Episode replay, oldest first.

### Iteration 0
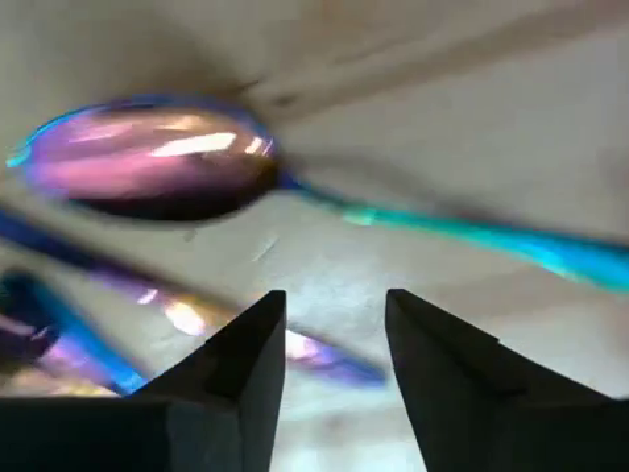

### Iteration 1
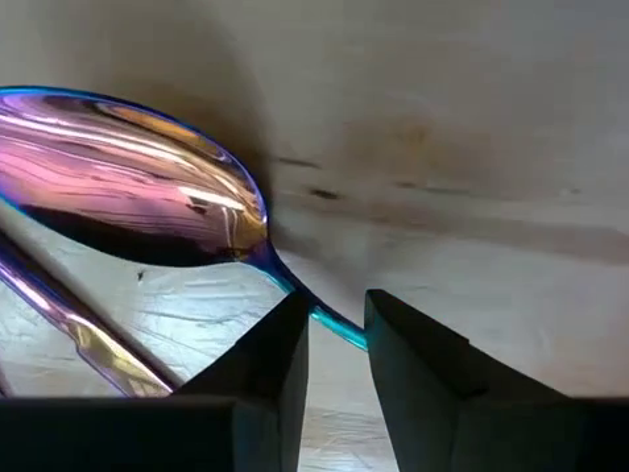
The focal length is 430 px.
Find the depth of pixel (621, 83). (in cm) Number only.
7.6

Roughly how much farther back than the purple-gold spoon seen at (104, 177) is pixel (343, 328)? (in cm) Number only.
2.5

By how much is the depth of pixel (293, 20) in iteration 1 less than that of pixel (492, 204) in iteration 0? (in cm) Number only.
5.8

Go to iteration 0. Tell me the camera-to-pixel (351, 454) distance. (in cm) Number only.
28.6

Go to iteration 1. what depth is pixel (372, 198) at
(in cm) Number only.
9.6

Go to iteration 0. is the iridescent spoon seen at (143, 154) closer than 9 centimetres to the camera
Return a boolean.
False

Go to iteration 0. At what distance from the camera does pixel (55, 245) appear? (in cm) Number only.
14.7

